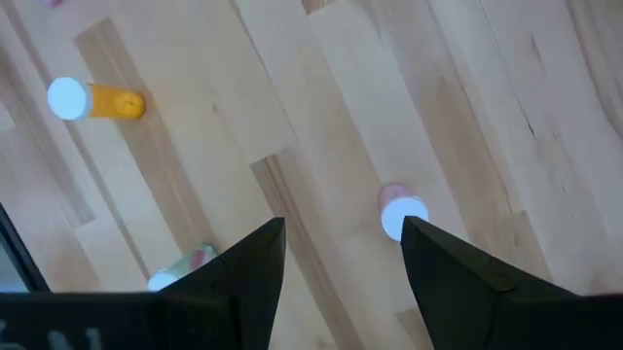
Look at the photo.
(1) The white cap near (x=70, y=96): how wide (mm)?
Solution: 27mm
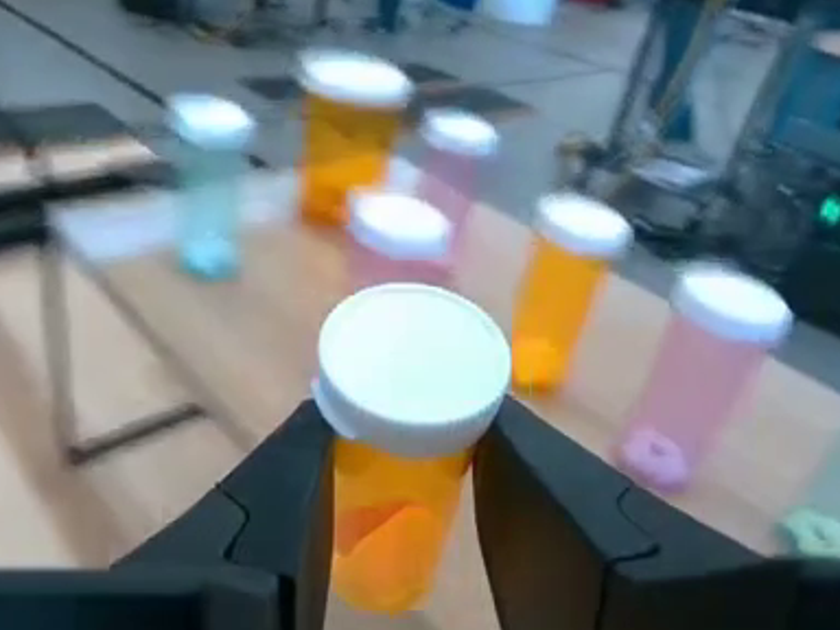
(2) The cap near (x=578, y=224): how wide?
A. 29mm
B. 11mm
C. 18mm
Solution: A
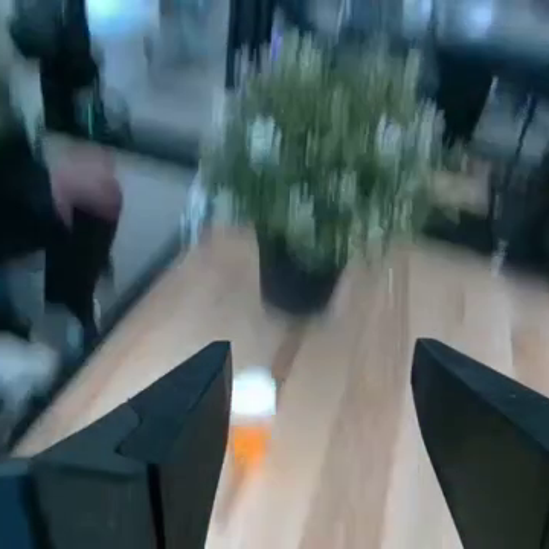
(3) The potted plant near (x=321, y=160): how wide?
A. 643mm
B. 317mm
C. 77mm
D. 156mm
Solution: D
